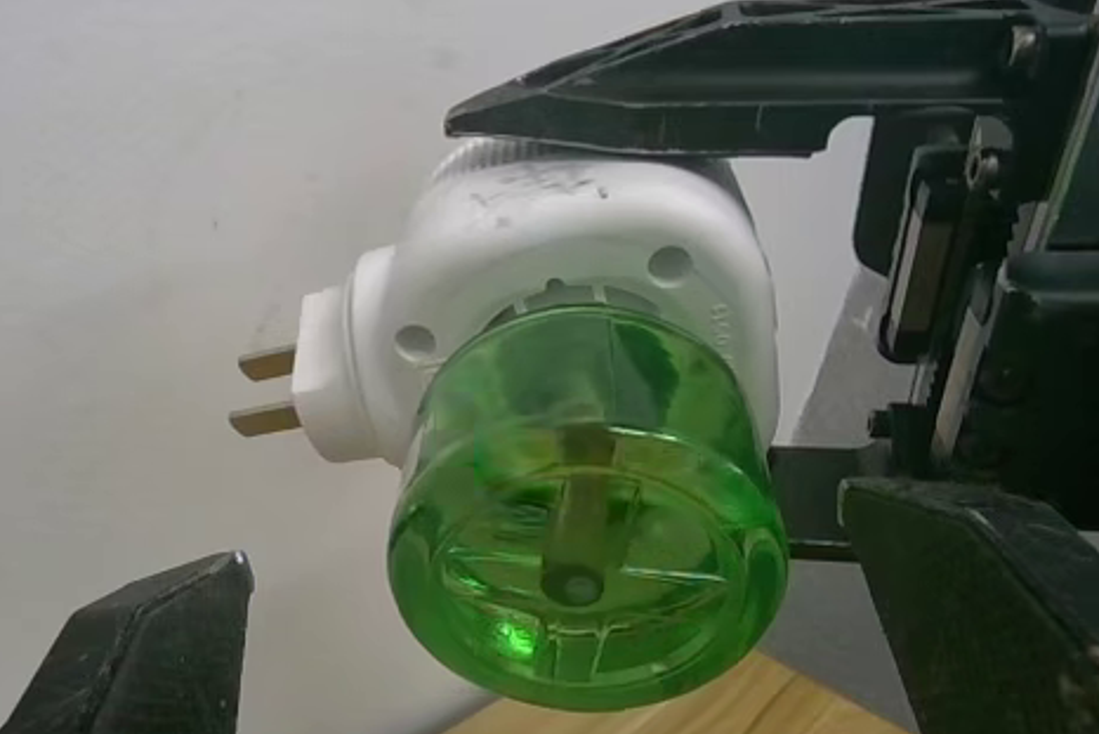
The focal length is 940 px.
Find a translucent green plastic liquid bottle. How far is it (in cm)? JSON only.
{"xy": [593, 553], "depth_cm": 10.4}
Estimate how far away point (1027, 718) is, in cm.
7.0
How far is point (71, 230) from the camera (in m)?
0.183
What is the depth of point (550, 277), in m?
0.116
